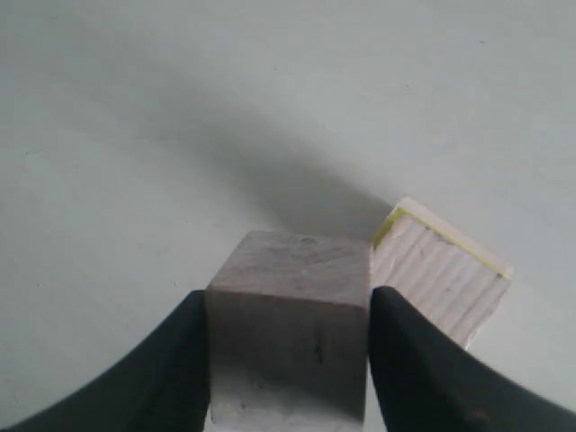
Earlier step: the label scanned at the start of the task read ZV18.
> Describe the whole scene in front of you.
Two dark gripper fingers reach in from the bottom of the view, with a greyish block between them. Just behind it, a pale block with a yellowish edge sits on a plain, light surface. A soft shadow stretches across the surface, which is otherwise mostly bare.
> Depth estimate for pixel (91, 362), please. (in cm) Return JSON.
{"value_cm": 41.1}
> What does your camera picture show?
It shows a greyish block between two dark gripper fingers, with another pale block beside it on a light, mostly empty surface.
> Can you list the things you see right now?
I see a greyish block between my two dark gripper fingers and a pale, yellow-edged block on a light surface.
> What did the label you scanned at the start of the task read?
It read ZV18.
